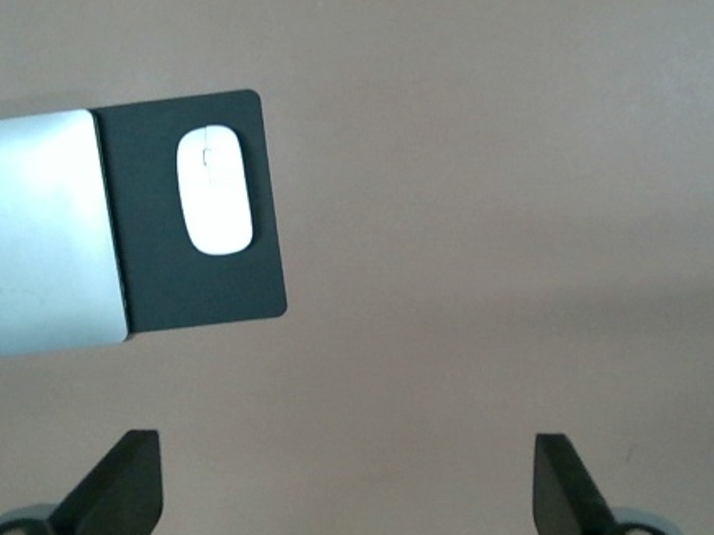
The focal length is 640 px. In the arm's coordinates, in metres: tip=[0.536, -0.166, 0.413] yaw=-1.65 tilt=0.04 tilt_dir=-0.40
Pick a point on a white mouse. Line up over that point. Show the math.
White mouse: pixel (213, 188)
Where the gripper would land: (371, 271)
Error right in the picture ~ -0.138 m
Error up in the picture ~ 0.078 m
Picture right, in the arm's axes = (cos(yaw), sin(yaw)) = (cos(-1.65), sin(-1.65)) = (-0.079, -0.997)
Picture up, in the arm's axes = (-sin(yaw), cos(yaw)) = (0.997, -0.079)
Move = error right * picture right + error up * picture up = -0.138 * (-0.079, -0.997) + 0.078 * (0.997, -0.079) = (0.089, 0.131) m
Target = tip + move = (0.536, -0.166) + (0.089, 0.131) = (0.625, -0.035) m
Distance to move = sqrt(0.089**2 + 0.131**2) = 0.158 m
Lined up before moving (within 0.02 m)? 0.158 >= 0.02, so no
